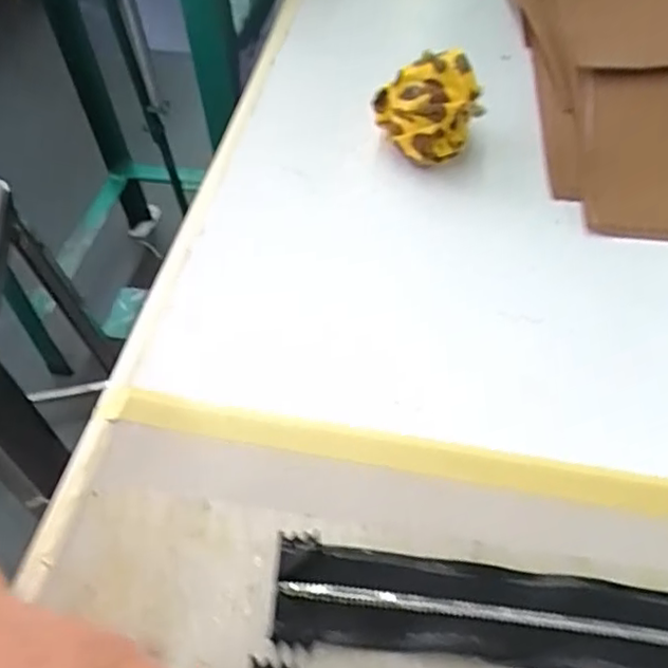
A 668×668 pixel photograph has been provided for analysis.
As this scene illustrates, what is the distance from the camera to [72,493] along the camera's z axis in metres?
0.258

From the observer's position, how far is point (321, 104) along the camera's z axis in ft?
1.993

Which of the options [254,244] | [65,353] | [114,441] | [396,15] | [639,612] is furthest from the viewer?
[65,353]

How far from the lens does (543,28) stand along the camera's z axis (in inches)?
17.43

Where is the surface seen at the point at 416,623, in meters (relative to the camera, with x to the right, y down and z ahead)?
(0.028, 0.097, 0.228)

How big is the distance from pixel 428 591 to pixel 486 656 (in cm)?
2.7

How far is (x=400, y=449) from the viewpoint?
27.1 centimetres

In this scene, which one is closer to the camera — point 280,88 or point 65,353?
point 280,88

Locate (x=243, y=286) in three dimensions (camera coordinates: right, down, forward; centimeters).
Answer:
(-6.9, -3.6, 51.9)

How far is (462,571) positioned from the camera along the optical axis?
0.779 ft

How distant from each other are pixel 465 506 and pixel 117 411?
0.476ft

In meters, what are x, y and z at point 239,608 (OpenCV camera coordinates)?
(-0.032, 0.094, 0.233)

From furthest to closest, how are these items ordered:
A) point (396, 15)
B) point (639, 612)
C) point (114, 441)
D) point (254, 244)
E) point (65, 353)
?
point (65, 353) > point (396, 15) > point (254, 244) > point (114, 441) > point (639, 612)

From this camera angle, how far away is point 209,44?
2.374ft

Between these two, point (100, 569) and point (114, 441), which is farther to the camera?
point (114, 441)

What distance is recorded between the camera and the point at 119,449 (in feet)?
0.890

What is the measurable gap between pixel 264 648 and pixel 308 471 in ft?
0.220

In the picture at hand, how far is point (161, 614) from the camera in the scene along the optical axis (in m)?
0.232

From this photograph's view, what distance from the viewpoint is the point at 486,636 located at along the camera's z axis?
0.743 feet

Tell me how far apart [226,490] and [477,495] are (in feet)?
0.313

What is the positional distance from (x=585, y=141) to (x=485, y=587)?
0.253m

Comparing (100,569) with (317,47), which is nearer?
(100,569)
